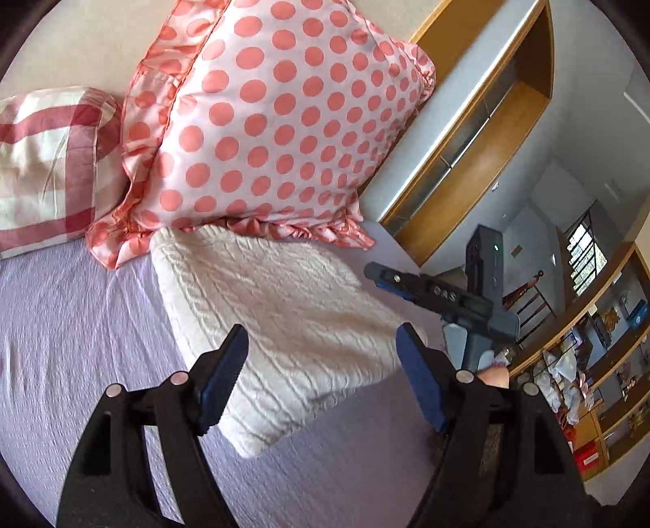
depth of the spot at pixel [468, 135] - 127 cm
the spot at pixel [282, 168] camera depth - 30 cm
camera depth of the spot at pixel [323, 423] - 21 cm
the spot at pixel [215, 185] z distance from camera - 25 cm
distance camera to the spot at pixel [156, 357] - 16 cm
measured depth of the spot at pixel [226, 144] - 23 cm
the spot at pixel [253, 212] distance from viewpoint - 33 cm
